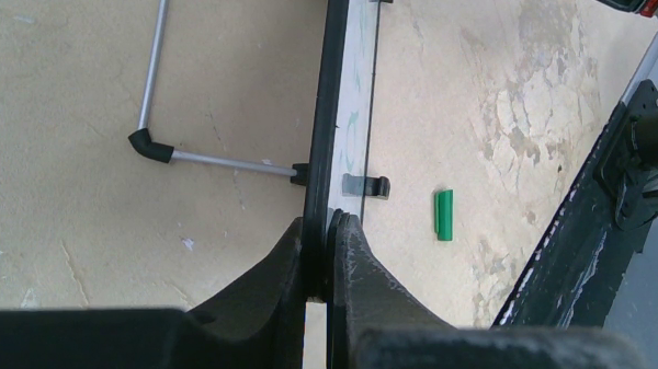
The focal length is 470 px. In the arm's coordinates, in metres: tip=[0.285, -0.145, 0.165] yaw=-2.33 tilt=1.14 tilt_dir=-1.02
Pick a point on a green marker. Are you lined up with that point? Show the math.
Green marker: at (443, 197)
Spot straight below the gripper: (206, 242)
Offset right in the picture ~ 0.186 m
Offset up in the picture ~ 0.040 m
Picture right, in the arm's axes = (cos(yaw), sin(yaw)) = (cos(-2.33), sin(-2.33)) = (-0.688, -0.725)
Picture up, in the arm's axes = (-sin(yaw), cos(yaw)) = (0.725, -0.688)
Move = offset right * picture right + offset up * picture up = 0.186 * (-0.688, -0.725) + 0.040 * (0.725, -0.688) = (-0.099, -0.162) m
Target = tip + move = (0.285, -0.145) + (-0.099, -0.162) = (0.186, -0.307) m
Length of the move = sqrt((-0.099)**2 + (-0.162)**2) = 0.190 m
Lined up (within 0.02 m)? 0.190 >= 0.02, so no
